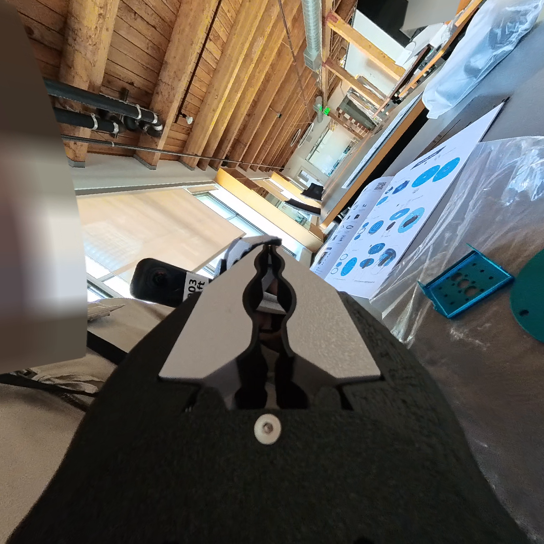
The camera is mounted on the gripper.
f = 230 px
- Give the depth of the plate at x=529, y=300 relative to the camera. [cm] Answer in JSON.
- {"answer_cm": 12.1}
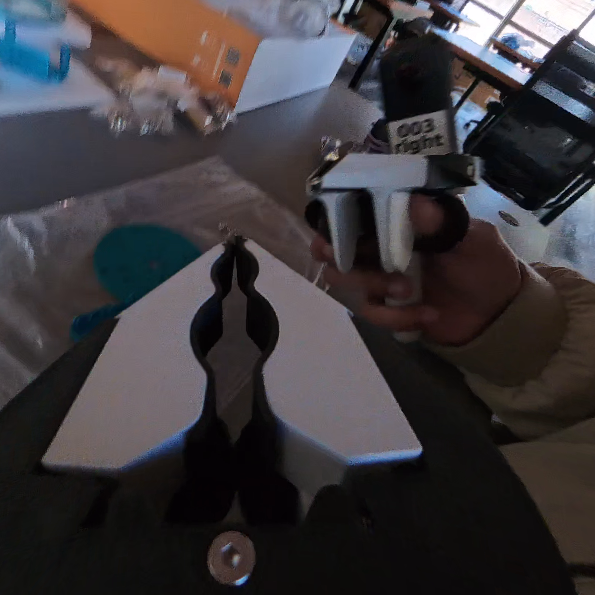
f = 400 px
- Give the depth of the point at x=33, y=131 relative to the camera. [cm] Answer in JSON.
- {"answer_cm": 28.9}
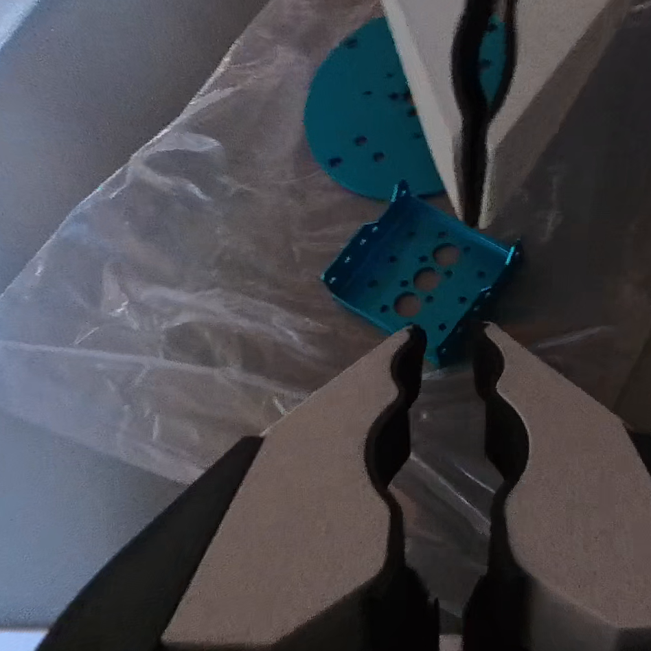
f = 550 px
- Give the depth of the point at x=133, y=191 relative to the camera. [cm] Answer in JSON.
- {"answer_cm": 22.4}
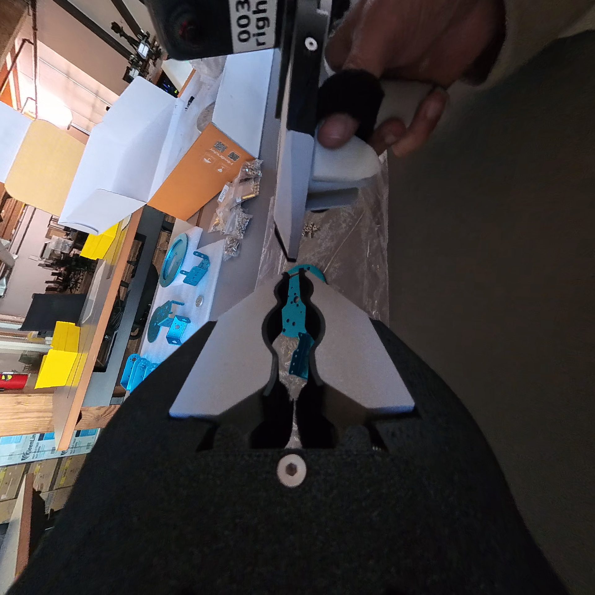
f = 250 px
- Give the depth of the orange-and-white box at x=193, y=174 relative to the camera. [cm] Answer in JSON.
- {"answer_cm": 45.2}
